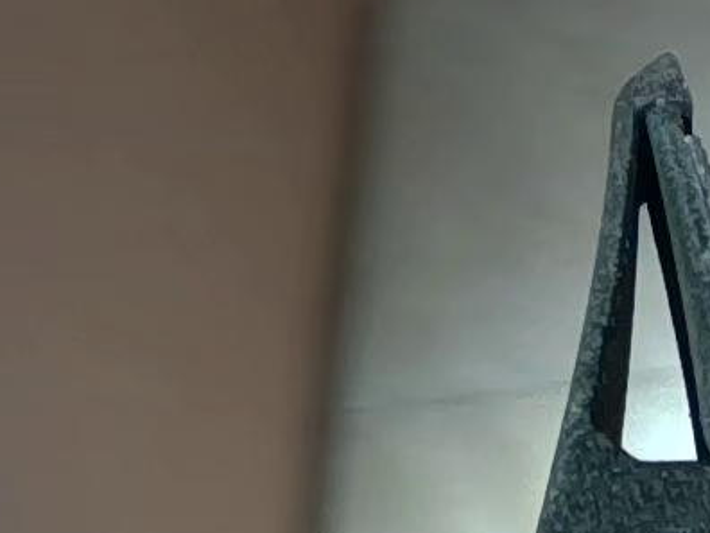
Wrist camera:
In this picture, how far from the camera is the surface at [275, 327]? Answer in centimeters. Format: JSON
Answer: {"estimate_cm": 119.1}
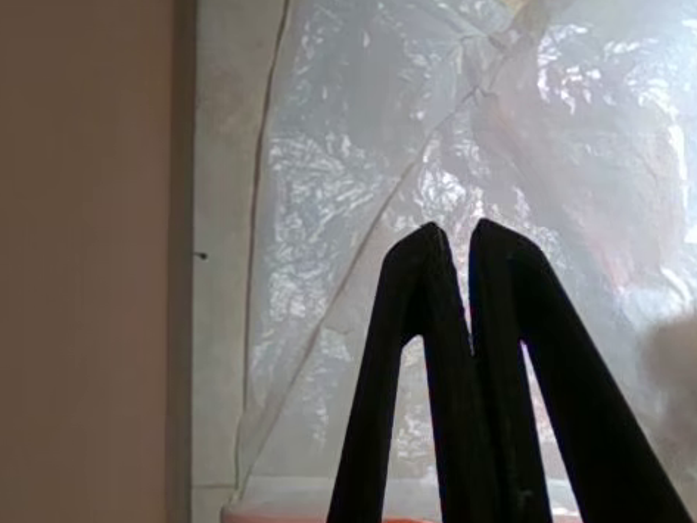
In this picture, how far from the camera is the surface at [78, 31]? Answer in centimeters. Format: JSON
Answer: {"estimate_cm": 55.0}
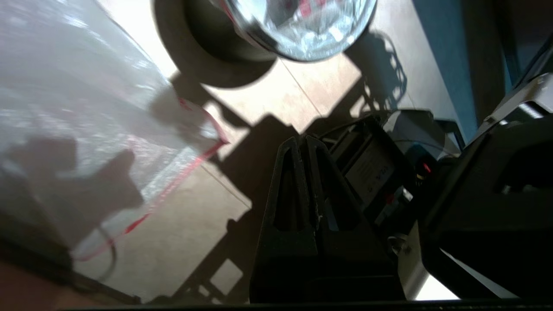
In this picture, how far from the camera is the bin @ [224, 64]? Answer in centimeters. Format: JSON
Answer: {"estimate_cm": 64.9}
